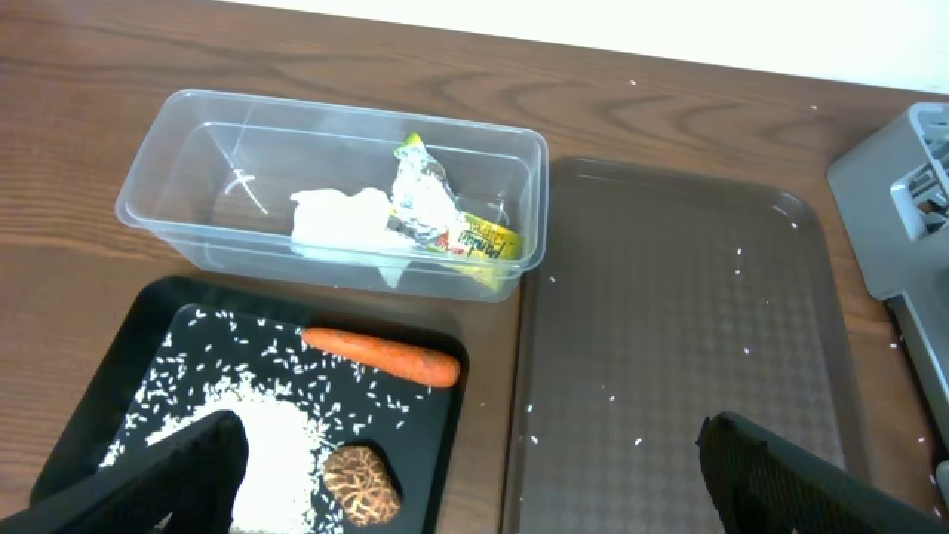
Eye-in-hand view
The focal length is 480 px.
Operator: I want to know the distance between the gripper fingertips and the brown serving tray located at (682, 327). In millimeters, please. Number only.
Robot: 398
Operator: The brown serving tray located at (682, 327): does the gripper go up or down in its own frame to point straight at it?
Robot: down
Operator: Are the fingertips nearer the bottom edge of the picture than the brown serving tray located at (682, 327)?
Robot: yes
